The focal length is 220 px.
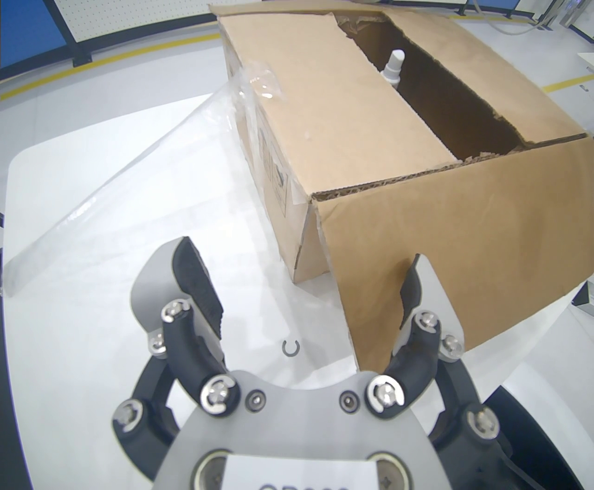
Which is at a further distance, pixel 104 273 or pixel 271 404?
pixel 104 273

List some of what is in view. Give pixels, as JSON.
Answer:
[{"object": "bottle", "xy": [393, 64]}]

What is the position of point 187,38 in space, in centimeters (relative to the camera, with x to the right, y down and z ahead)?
(-89.3, -160.1, 160.4)

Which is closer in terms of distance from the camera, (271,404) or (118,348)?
(271,404)

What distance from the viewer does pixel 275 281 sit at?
261 millimetres

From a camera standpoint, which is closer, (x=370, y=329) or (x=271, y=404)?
(x=271, y=404)

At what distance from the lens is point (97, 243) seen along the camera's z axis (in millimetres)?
260

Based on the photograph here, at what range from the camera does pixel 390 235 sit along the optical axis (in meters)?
0.12

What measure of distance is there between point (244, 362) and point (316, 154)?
208 mm

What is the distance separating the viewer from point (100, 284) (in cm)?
24.1

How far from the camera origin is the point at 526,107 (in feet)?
0.58

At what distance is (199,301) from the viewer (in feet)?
0.31

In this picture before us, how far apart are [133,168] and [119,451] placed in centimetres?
33.3

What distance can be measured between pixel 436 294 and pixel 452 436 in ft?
0.17

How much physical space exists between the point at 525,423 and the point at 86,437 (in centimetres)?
73.0

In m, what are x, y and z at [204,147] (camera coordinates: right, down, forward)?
(-0.151, -0.151, 0.336)

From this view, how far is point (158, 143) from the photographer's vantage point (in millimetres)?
332

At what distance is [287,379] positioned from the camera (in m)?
0.22
